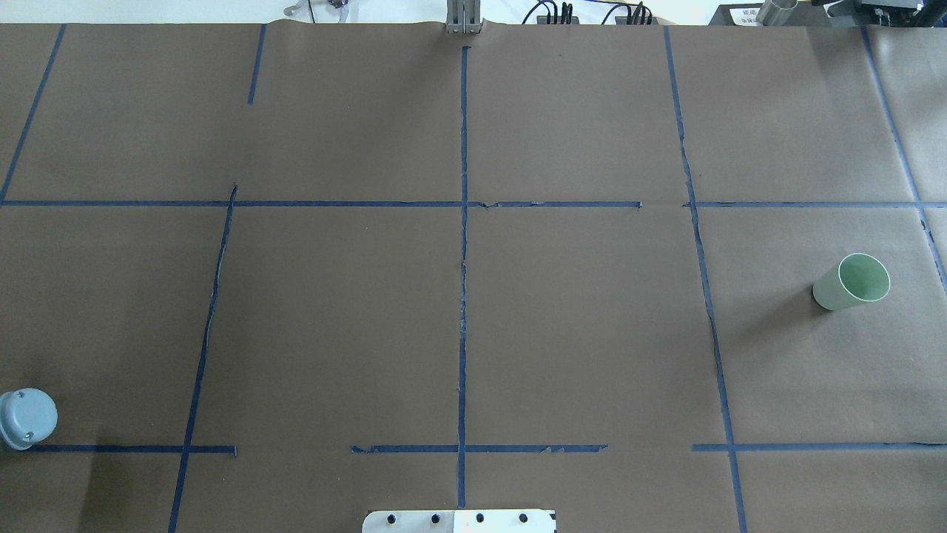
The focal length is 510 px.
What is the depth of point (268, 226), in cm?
88.3
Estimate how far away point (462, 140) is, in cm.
94.3
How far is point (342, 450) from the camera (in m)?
0.756
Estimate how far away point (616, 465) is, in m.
0.755
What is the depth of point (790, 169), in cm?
93.1
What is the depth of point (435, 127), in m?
0.954
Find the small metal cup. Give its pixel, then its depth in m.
(772, 12), 1.073 m
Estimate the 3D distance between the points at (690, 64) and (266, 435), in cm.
101.0
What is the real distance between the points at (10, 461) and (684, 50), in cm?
132.7
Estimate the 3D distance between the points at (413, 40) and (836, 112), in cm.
82.9
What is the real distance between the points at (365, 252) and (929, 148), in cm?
103.8
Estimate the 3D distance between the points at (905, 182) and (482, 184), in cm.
76.1
